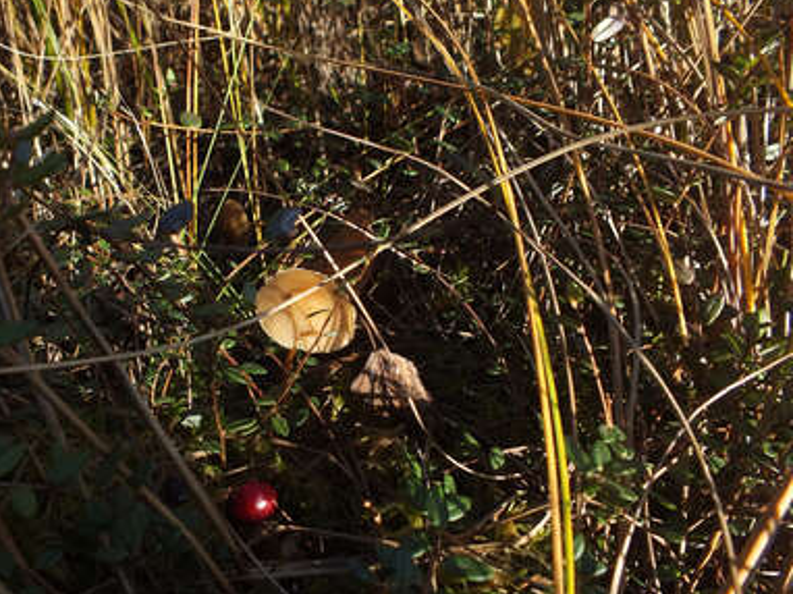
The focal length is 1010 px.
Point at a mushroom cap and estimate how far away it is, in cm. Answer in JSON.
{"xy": [306, 314], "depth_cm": 31.8}
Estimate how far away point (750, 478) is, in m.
0.283
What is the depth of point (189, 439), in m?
0.309
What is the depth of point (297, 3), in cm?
43.7
